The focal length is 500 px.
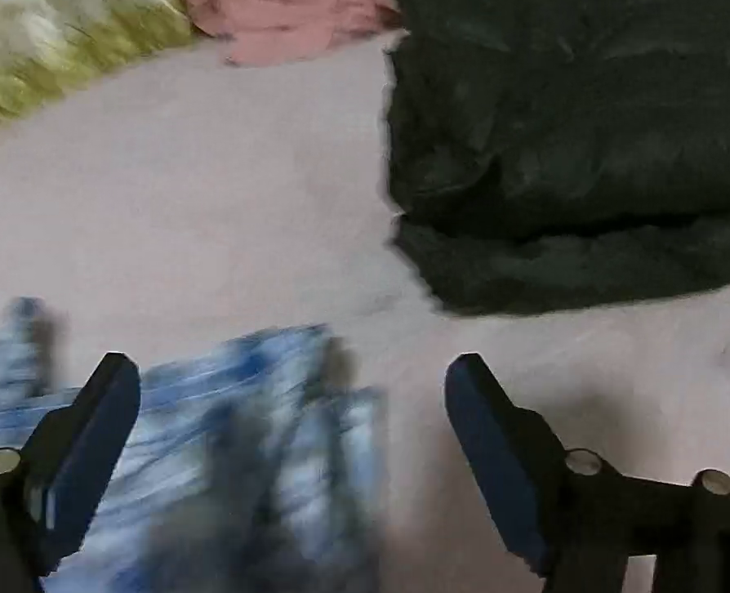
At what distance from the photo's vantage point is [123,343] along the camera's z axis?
27.3 centimetres

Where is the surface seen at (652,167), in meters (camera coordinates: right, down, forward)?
(0.119, -0.047, 0.177)

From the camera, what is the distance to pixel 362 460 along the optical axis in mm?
185

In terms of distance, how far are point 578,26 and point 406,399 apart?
0.640 ft

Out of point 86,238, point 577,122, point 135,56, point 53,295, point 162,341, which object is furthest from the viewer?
point 135,56

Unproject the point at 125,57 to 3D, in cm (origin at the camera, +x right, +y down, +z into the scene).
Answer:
(-51.3, -51.2, 91.1)

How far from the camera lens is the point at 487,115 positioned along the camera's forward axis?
19.9cm

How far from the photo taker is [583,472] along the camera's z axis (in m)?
0.077

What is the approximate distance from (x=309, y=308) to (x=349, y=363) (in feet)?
0.160

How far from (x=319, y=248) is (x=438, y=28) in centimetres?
14.7

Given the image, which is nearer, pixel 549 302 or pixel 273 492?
pixel 273 492

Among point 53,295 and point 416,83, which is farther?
point 53,295

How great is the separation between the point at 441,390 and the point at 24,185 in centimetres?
60.7

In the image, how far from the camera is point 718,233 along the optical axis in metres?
0.186

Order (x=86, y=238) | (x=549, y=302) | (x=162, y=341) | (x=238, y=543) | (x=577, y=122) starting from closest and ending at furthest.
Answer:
(x=238, y=543)
(x=577, y=122)
(x=549, y=302)
(x=162, y=341)
(x=86, y=238)

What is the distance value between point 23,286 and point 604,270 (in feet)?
1.351

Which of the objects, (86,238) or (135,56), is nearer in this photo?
(86,238)

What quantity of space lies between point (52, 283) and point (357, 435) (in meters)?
0.290

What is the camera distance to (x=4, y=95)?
864 millimetres

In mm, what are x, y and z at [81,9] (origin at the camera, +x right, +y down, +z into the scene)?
(-585, -593, 804)

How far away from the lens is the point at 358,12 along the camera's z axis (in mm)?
640

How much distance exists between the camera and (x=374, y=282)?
0.891 ft

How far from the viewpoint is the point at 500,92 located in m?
0.201
